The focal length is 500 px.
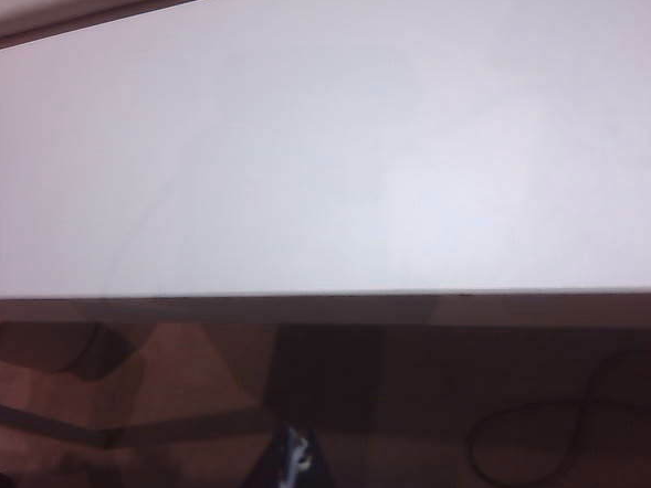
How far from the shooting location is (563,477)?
71.7 cm

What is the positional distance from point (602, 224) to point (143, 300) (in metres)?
0.153

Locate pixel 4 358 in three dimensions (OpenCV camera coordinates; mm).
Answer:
(-764, 273, 1227)

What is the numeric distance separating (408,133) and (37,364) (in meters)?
1.270

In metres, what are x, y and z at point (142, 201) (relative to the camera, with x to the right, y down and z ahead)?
(-0.075, -0.017, 0.209)

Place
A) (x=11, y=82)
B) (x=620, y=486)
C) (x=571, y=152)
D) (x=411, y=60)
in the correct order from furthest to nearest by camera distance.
1. (x=620, y=486)
2. (x=11, y=82)
3. (x=411, y=60)
4. (x=571, y=152)

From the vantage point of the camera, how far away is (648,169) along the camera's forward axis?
5.62 inches

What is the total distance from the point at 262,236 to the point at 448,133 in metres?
0.074

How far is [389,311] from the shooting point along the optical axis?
0.159 meters

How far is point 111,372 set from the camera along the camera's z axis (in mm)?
1119

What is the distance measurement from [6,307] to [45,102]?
0.119m

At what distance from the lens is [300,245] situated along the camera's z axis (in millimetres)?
171

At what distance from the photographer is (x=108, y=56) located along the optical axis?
27.5 cm

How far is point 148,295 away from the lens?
7.13 inches

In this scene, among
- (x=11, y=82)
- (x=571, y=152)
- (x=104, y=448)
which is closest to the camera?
(x=571, y=152)

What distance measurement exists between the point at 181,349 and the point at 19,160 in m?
0.886

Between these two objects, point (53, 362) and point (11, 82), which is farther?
point (53, 362)

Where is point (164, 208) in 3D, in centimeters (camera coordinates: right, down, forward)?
(-6.4, -1.4, 20.2)

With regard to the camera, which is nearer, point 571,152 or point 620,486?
point 571,152

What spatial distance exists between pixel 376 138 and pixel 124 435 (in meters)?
1.037

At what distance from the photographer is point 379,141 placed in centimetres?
18.2

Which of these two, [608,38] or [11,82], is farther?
[11,82]

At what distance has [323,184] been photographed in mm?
181
